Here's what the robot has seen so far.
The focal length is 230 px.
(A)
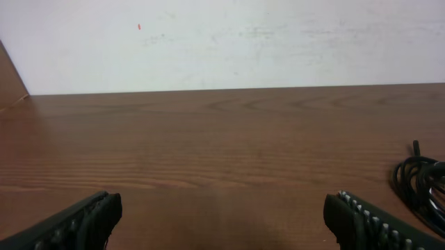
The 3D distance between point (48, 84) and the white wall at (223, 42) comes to forty-eight centimetres.
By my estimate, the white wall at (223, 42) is fifty-five centimetres from the camera.
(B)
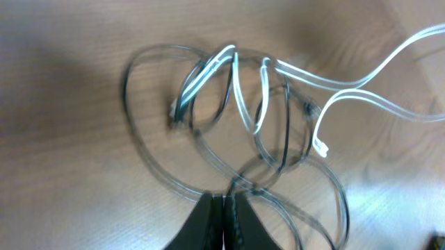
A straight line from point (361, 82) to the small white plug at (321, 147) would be twenty-two centimetres long.
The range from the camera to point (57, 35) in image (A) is fifty-three centimetres.
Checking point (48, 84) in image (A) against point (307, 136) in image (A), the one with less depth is point (307, 136) in image (A).
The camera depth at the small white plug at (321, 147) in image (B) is thirty-seven centimetres.
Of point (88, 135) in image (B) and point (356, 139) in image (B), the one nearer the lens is point (88, 135) in image (B).
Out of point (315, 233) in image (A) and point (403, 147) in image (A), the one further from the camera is point (403, 147) in image (A).
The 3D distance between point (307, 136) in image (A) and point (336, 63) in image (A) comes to twenty-eight centimetres.
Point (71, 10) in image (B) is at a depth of twenty-four centimetres.
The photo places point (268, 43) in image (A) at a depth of fifty-five centimetres.
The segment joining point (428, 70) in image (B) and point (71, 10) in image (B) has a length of eighty-seven centimetres.
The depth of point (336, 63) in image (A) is fifty-eight centimetres.
